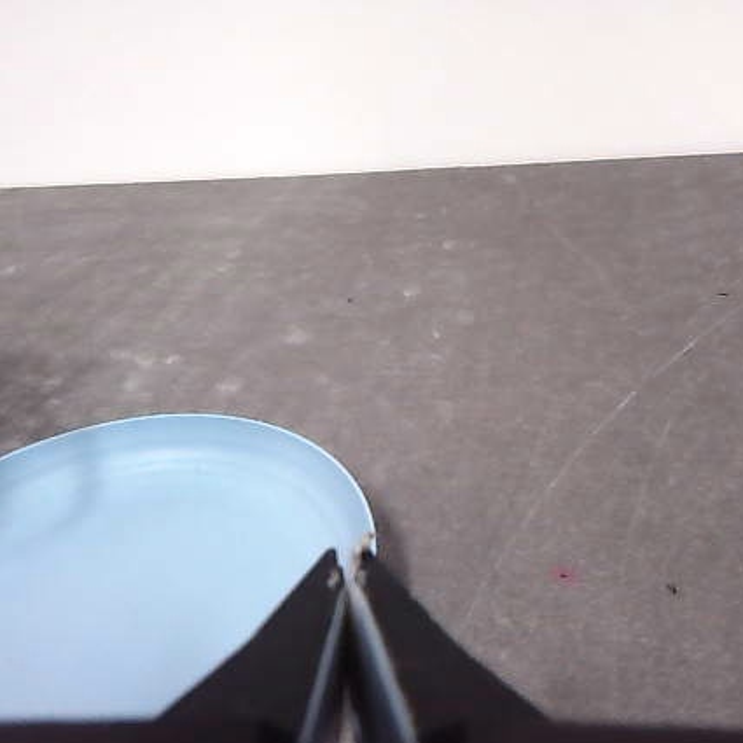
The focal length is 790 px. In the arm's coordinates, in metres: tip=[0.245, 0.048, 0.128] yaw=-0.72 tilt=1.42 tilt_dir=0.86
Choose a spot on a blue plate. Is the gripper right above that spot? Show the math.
Blue plate: at (72, 579)
Going straight down, the gripper lands: below the picture
Gap right in the picture ≈ -0.116 m
Gap up in the picture ≈ 0.138 m
Picture right, in the arm's axes = (cos(yaw), sin(yaw)) = (cos(-0.72), sin(-0.72)) = (0.752, -0.659)
Picture up, in the arm's axes = (-sin(yaw), cos(yaw)) = (0.659, 0.752)
Move = gap right · picture right + gap up · picture up = -0.116 · (0.752, -0.659) + 0.138 · (0.659, 0.752) = (0.004, 0.180) m
Target = tip + move = (0.245, 0.048) + (0.004, 0.180) = (0.249, 0.228) m
Length of the move = √(0.004² + 0.180²) = 0.180 m
Lined up (within 0.02 m)? 0.180 ≥ 0.02, so no
